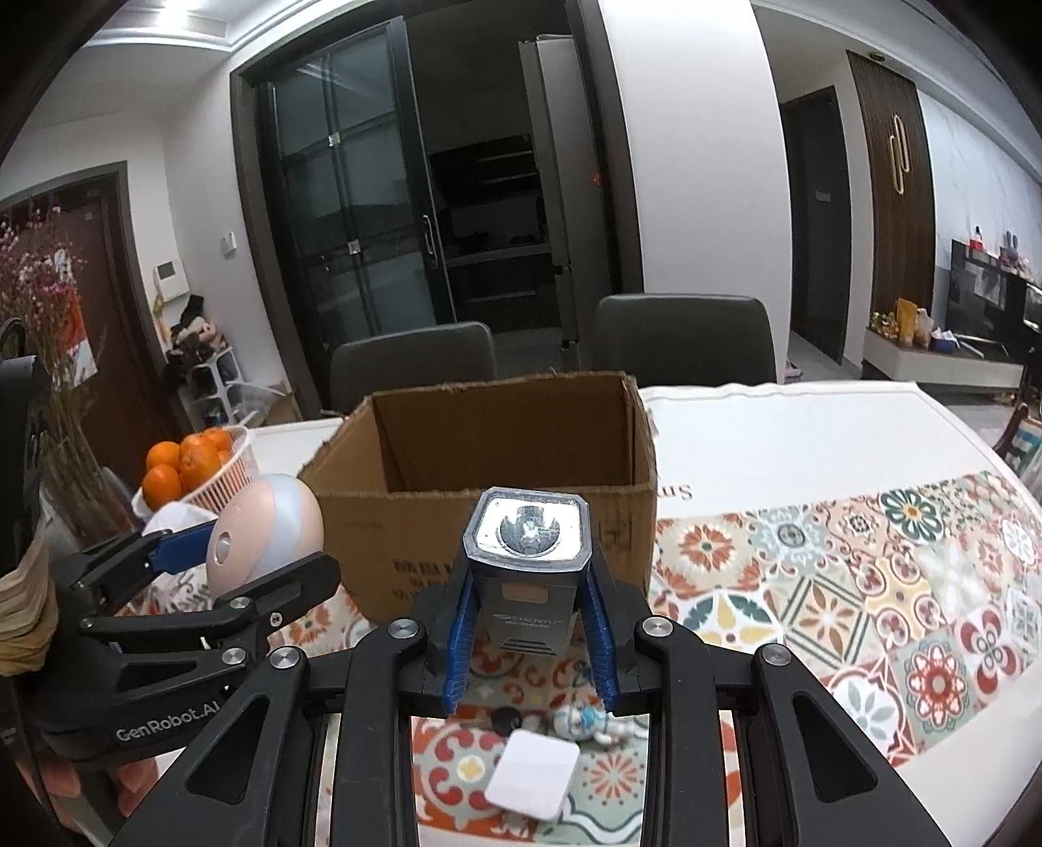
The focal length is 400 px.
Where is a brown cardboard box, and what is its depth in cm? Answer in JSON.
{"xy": [399, 481], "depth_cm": 38.4}
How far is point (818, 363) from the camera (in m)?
2.294
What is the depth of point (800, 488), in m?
0.366
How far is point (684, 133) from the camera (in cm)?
94.5
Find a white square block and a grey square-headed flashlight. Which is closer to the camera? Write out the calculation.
White square block: at (529, 780), depth ≈ 17.2 cm
Grey square-headed flashlight: at (526, 542), depth ≈ 8.7 cm
Comparison: 8.7 < 17.2
Closer to the camera: grey square-headed flashlight
